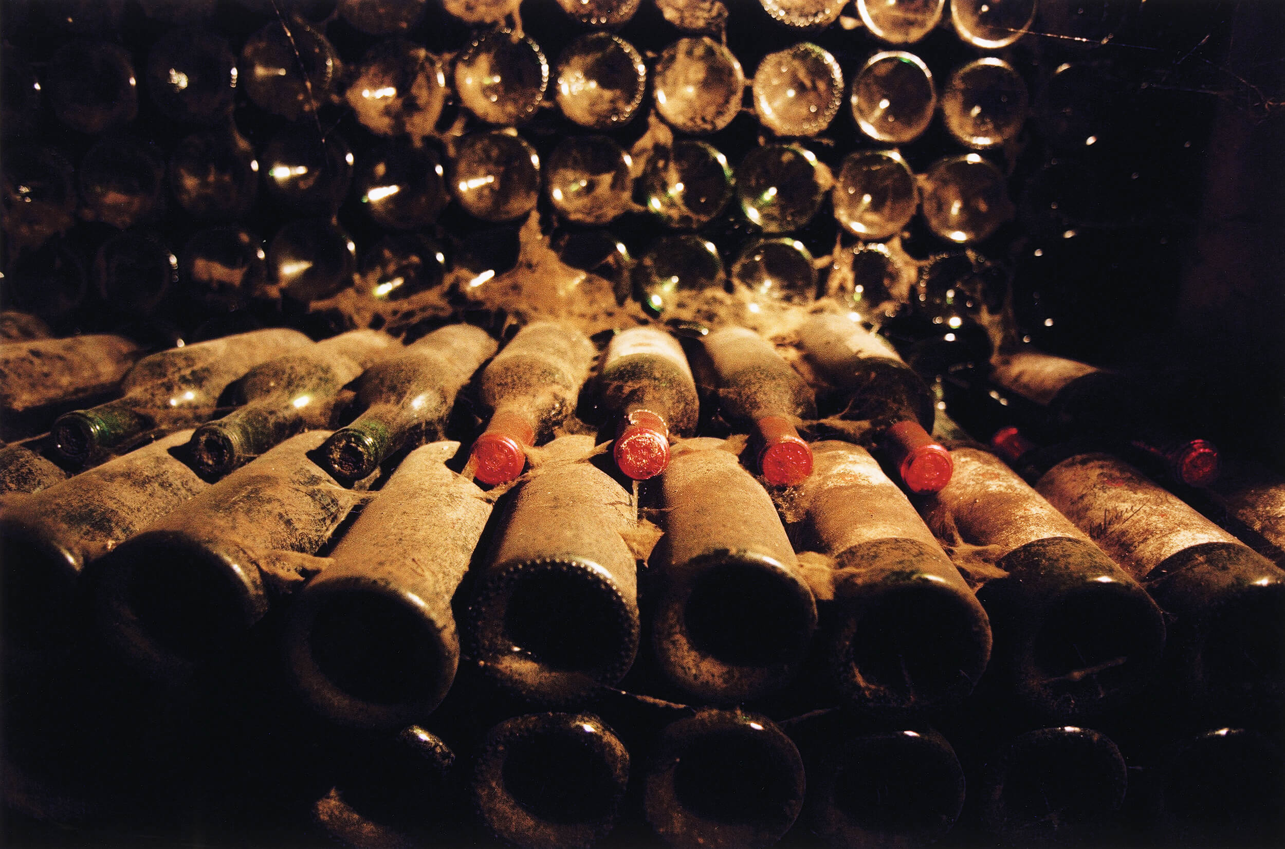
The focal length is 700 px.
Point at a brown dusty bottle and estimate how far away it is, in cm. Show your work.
Location: (1050, 593)
Edges: (939, 417), (1124, 701)
Size in pixels = √((1124 - 939)² + (701 - 417)²) = 339 px
Physical size ≈ 15.7 cm
Depth = focal length · physical size / size in pixels = 700 · 15.7 / 339 = 32.4 cm
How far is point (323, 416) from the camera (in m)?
0.478
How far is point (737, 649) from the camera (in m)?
0.318
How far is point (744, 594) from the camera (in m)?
0.317
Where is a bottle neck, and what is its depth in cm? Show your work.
Location: (99, 428)
Edges: (54, 443), (150, 417)
Size in pixels = √((150 - 54)² + (443 - 417)²) = 99 px
Physical size ≈ 5.7 cm
Depth = focal length · physical size / size in pixels = 700 · 5.7 / 99 = 40.3 cm
